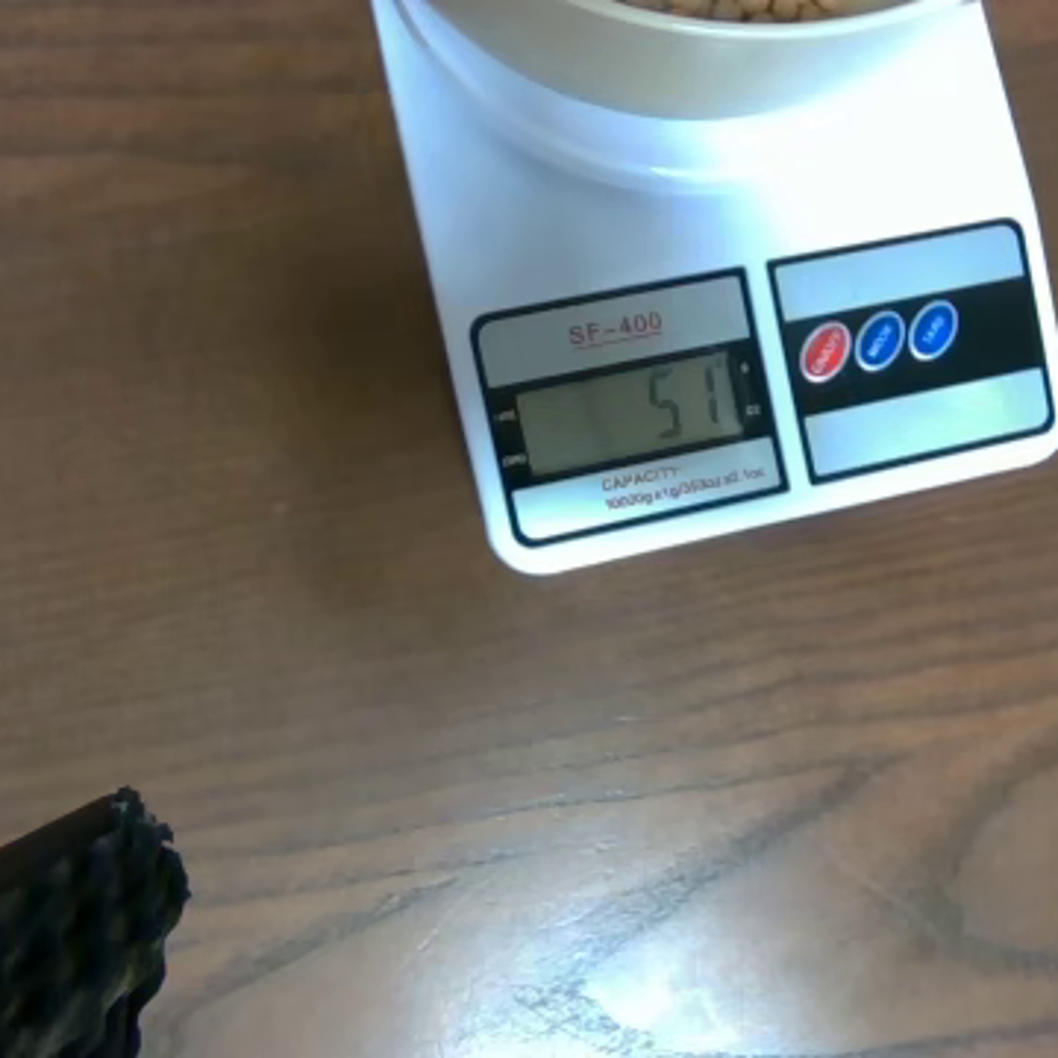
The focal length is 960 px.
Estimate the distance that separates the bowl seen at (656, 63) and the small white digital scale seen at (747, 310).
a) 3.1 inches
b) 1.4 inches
a
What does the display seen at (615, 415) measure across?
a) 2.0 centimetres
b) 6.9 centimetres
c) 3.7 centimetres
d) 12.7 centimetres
a
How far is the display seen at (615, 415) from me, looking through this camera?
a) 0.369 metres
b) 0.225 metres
b
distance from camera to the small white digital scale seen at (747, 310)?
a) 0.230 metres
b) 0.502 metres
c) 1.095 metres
a
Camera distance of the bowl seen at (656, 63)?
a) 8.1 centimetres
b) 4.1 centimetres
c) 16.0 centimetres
c
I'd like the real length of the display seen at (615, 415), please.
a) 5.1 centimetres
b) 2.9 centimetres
a
